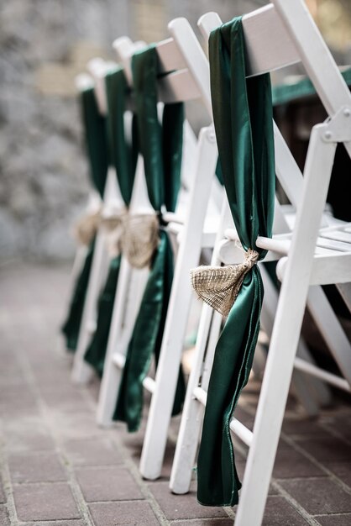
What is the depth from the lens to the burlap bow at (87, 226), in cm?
337.5
